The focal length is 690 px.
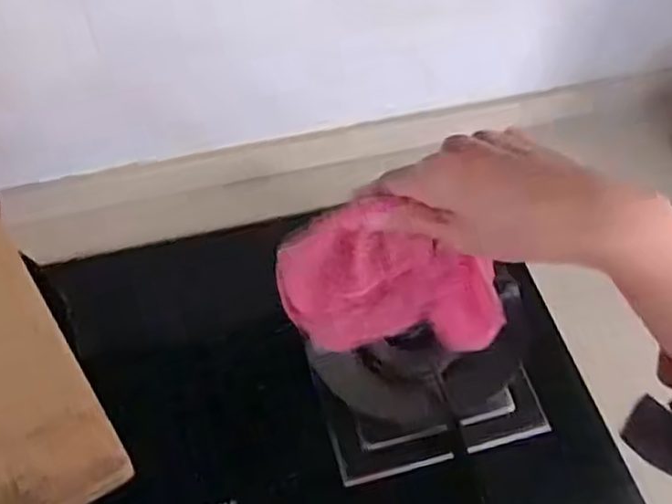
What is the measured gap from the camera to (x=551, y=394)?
718 millimetres

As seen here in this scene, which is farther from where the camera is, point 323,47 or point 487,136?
point 323,47

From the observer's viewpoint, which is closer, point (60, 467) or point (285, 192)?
point (60, 467)

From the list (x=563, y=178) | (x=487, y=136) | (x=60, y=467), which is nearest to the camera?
(x=563, y=178)

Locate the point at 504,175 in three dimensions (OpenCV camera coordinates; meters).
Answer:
(0.081, -0.037, 0.335)

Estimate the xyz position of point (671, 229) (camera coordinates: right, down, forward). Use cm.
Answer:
(16.1, -1.1, 33.4)

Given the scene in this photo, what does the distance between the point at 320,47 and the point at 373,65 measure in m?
0.07

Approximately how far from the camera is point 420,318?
438 mm

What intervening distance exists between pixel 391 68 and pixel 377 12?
0.233 ft

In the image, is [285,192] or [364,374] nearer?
[364,374]

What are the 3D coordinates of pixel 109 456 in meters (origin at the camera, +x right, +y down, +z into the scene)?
(-0.163, 0.147, 0.497)

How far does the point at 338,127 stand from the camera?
91.1cm

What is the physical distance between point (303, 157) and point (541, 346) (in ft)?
1.27

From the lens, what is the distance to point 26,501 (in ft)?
1.57

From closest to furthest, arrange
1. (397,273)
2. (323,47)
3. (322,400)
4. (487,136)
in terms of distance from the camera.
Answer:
(487,136) < (397,273) < (322,400) < (323,47)

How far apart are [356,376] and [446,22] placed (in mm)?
449

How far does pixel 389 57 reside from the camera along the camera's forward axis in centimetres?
87.7

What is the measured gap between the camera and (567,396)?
0.72 m

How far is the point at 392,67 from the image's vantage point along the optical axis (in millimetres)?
881

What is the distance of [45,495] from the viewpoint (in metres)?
0.48

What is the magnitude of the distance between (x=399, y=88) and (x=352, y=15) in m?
0.11

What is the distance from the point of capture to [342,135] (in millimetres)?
914

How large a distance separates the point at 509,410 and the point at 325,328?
346 millimetres
